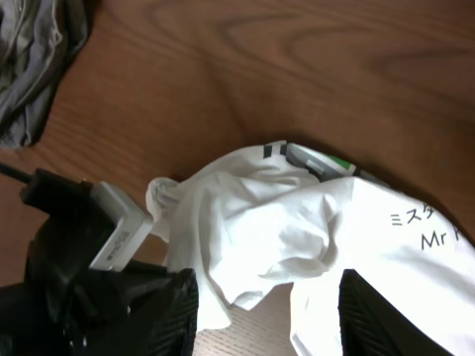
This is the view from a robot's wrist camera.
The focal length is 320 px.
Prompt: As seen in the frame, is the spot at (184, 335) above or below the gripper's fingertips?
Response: In the frame, the spot at (184, 335) is below the gripper's fingertips.

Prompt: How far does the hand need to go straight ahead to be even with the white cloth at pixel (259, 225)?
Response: The white cloth at pixel (259, 225): 153 mm.

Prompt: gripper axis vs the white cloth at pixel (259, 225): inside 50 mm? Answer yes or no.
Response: No

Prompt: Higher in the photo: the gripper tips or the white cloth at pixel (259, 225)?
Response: The white cloth at pixel (259, 225) is higher in the photo.

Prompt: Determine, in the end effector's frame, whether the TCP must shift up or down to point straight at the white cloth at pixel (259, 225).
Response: The gripper should go down.

